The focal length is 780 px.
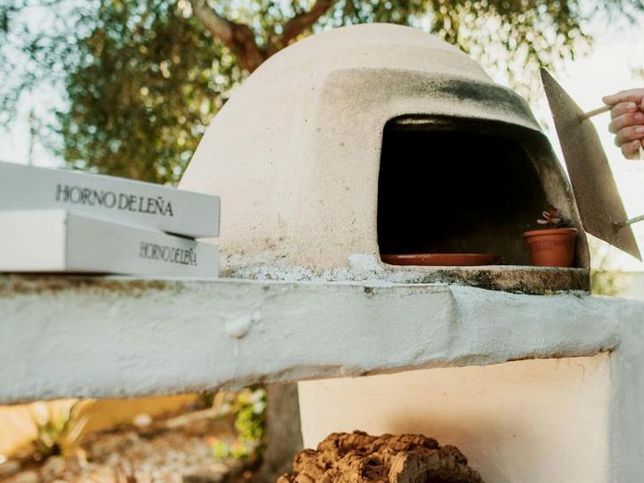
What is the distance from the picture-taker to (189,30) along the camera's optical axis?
551 centimetres

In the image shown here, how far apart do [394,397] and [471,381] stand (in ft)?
1.21

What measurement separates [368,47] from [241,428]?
5068 millimetres

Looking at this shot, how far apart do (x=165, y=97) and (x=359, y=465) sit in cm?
400

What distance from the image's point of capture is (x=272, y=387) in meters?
5.89

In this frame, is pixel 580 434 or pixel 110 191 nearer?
pixel 110 191

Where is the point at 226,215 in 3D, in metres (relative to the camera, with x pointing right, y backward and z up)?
(-0.28, -2.30, 0.08)

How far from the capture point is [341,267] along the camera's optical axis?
81.1 inches

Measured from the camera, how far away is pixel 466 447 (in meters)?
2.54

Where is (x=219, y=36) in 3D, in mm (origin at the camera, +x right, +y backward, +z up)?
(-686, -5183, 1375)

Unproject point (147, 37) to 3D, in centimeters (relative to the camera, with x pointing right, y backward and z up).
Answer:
(-120, -535, 141)

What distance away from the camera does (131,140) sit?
559 centimetres

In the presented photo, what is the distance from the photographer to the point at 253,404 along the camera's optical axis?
6765 millimetres

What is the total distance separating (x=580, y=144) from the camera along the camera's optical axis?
6.93ft

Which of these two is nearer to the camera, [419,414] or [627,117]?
[627,117]

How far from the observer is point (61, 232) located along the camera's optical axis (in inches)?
43.6

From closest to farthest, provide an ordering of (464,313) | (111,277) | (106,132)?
(111,277), (464,313), (106,132)

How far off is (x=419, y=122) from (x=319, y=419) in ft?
4.41

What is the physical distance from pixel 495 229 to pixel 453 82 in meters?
0.99

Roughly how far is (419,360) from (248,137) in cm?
104

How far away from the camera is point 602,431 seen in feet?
6.85

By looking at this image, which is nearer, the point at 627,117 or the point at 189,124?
the point at 627,117

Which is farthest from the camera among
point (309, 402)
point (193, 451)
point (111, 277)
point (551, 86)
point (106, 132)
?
point (193, 451)
